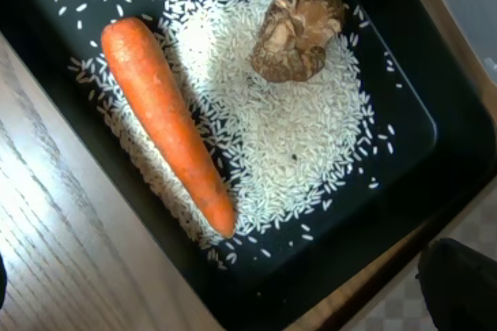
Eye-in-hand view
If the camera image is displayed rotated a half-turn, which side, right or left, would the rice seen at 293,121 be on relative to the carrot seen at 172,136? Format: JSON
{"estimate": "left"}
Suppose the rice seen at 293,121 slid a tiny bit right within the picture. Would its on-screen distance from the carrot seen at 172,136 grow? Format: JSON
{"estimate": "yes"}
